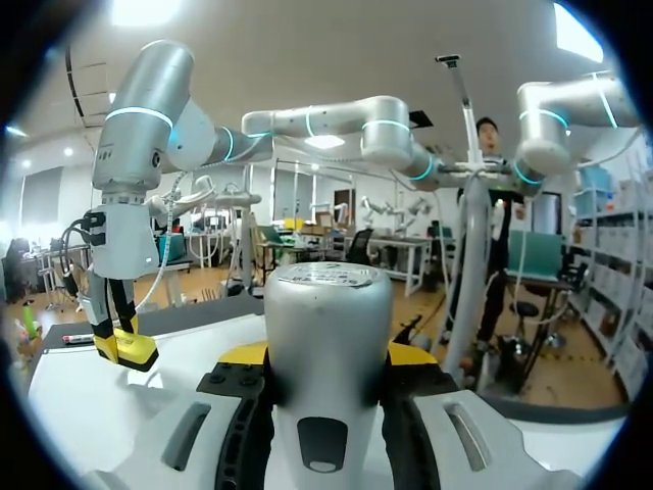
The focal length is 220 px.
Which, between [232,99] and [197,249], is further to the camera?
[197,249]

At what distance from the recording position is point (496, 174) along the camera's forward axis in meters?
0.57

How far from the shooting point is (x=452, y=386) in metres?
0.06

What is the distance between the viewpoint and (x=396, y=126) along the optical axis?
441mm

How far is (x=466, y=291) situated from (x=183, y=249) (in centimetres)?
169.7

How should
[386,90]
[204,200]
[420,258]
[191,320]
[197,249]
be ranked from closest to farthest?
[191,320] → [204,200] → [386,90] → [420,258] → [197,249]

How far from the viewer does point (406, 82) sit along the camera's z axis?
176.0cm

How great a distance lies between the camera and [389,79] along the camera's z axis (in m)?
1.76

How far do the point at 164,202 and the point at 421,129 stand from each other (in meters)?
3.57

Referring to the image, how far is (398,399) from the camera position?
60 millimetres

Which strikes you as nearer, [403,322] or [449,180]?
[449,180]

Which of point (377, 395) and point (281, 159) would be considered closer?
point (377, 395)

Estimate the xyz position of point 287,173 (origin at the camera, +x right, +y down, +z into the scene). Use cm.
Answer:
(-104.3, -186.6, 474.7)

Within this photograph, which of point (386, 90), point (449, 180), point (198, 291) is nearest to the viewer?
point (449, 180)

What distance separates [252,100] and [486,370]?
11.471 ft

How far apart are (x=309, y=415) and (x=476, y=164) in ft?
2.81

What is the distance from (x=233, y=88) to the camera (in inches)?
72.74

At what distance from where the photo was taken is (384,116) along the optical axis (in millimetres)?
435

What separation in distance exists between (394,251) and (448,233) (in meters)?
1.22

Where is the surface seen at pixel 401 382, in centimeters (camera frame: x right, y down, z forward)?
(2.7, 5.0, 7.0)

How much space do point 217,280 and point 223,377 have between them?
346.7 cm

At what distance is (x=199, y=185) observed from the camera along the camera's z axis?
1128 mm

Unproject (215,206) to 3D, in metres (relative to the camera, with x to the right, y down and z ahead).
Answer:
(-0.984, -0.391, 1.618)
